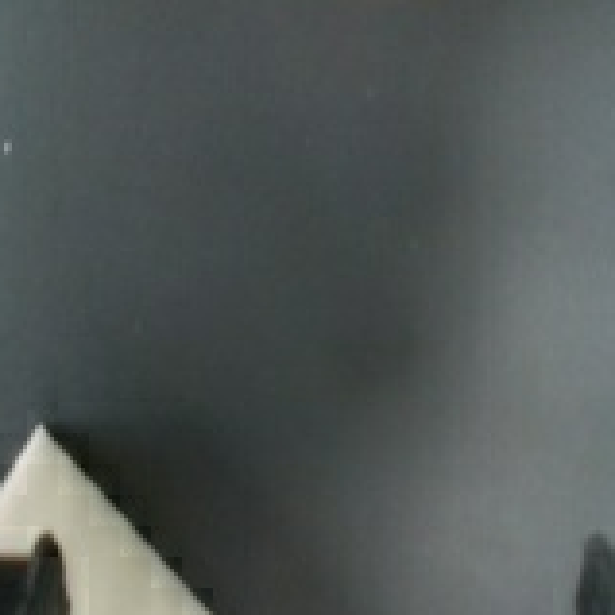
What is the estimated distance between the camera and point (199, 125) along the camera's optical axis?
0.110 metres

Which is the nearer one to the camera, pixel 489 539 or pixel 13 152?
pixel 13 152

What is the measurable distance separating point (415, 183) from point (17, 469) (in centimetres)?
7.8

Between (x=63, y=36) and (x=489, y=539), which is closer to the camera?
(x=63, y=36)

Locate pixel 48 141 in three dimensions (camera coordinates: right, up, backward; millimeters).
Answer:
(-46, 17, -106)

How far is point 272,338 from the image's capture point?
0.116m

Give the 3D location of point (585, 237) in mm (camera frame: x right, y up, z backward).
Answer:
(55, 8, -124)

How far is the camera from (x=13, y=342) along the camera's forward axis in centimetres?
10.8

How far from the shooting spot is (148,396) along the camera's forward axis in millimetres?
113

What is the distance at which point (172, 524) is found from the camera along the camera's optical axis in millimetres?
116

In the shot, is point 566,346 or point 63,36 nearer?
point 63,36

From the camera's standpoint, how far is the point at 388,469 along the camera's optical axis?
0.399 feet

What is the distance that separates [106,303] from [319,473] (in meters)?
0.044

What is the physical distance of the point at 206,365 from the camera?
0.114 meters

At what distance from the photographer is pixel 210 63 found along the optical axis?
10.9 cm

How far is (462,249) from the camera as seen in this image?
0.120 metres

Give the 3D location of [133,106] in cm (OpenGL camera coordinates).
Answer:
(-3.1, 2.0, -10.8)

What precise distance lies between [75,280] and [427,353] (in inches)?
2.63

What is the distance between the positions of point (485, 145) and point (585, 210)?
22 millimetres

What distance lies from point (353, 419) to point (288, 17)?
1.77 inches
